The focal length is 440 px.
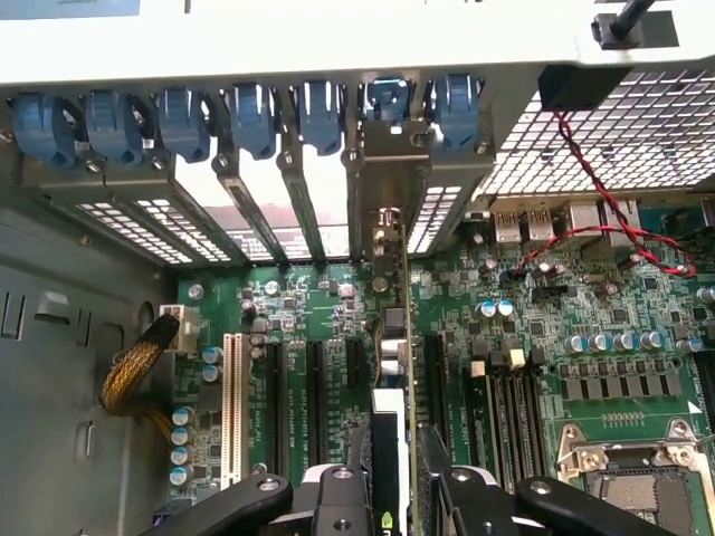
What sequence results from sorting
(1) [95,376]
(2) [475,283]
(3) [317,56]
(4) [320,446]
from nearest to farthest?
(3) [317,56], (1) [95,376], (4) [320,446], (2) [475,283]

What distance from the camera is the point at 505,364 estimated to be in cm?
21.7

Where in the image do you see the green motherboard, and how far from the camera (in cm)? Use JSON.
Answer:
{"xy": [536, 324], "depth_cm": 23.5}

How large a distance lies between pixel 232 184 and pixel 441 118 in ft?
0.227

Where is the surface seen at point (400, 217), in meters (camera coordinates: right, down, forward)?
(0.018, -0.023, 0.180)

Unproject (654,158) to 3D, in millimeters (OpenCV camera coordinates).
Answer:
(125, -49, 183)

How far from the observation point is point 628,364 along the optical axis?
230 millimetres

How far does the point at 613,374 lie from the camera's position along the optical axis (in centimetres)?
22.8

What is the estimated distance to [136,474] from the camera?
0.200 metres

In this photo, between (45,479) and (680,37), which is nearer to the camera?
(680,37)

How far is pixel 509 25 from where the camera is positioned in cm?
10.0

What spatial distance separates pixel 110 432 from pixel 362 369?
0.383 feet

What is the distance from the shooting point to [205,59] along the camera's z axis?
0.098 metres

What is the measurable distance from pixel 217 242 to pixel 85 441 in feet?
0.311

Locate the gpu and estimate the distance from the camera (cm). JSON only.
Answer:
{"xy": [404, 336], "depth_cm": 17.0}

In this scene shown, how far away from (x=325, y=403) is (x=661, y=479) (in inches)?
6.75

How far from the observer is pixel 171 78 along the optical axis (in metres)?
0.100

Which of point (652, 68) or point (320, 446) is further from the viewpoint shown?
point (320, 446)

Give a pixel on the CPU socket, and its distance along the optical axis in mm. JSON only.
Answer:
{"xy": [637, 470], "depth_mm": 216}

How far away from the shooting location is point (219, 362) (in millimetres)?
228
